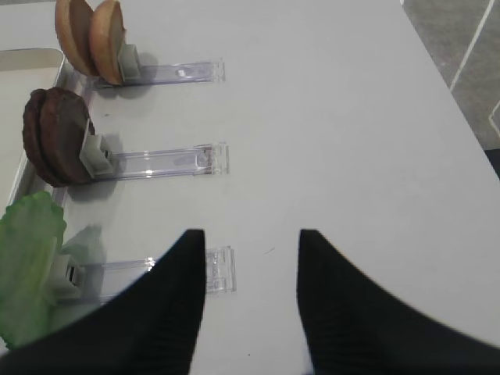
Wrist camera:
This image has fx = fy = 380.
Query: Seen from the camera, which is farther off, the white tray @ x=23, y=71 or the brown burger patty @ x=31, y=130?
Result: the white tray
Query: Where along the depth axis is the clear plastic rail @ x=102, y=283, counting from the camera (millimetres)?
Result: approximately 331 millimeters
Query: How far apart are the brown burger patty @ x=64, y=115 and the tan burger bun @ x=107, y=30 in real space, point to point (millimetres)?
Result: approximately 120 millimeters
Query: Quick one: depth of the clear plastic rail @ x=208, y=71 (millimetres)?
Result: approximately 499 millimeters
